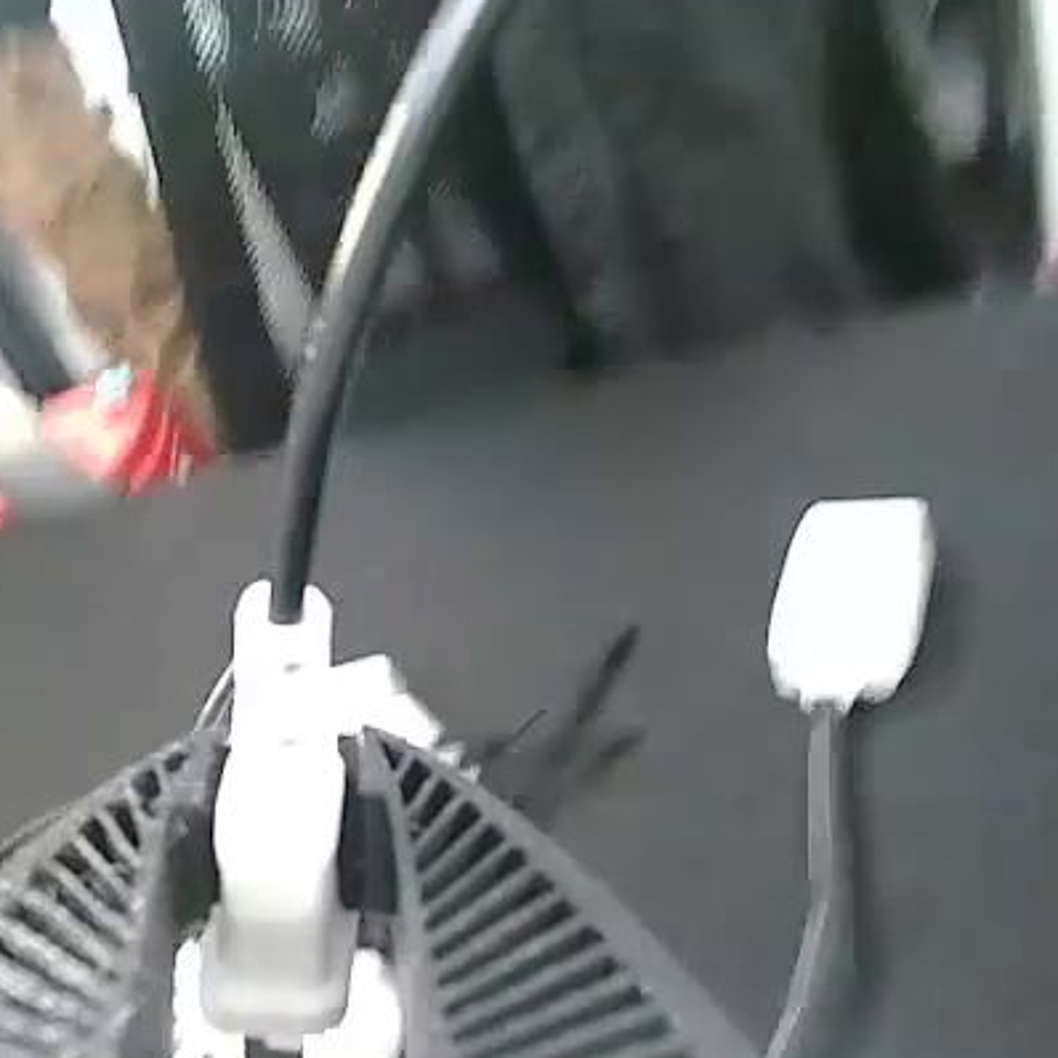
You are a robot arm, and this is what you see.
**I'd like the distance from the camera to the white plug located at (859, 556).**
Approximately 31.3 cm.

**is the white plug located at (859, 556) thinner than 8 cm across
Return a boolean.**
True

